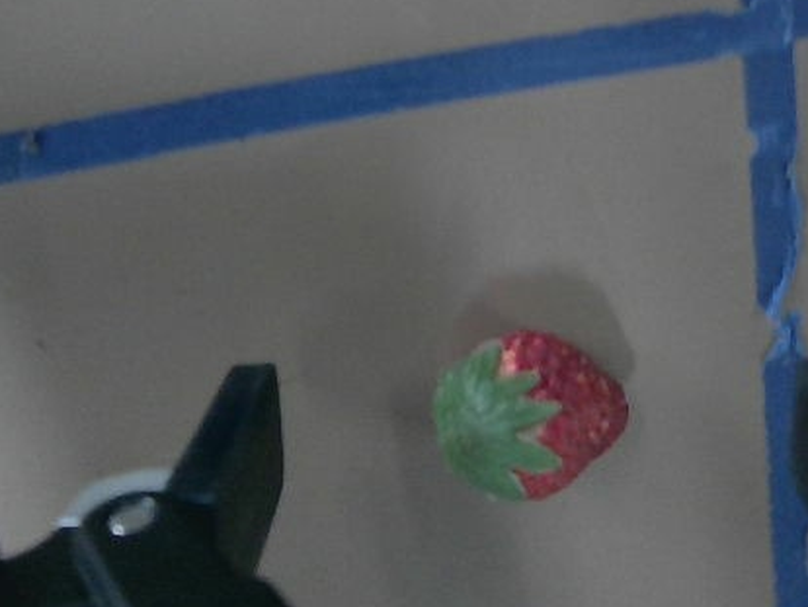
I'm trying to aim at the small red green-capped strawberry — tell me the sideways and up/down shift. [cm]
left: 0.0 cm / down: 1.1 cm
how far is the small red green-capped strawberry in front of gripper along the direction its pointing
[cm]
1.5 cm
